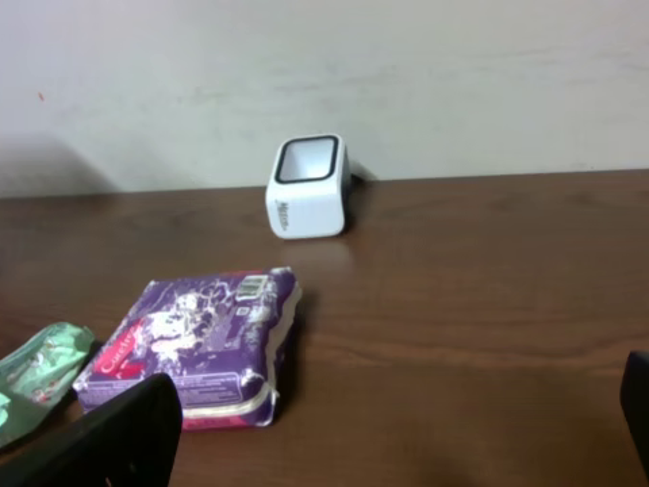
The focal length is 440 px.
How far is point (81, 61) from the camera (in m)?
0.63
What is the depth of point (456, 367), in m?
0.32
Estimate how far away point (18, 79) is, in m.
0.66
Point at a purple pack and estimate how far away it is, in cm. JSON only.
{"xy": [204, 329], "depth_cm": 30.0}
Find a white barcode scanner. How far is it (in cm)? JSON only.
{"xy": [308, 181], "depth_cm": 49.4}
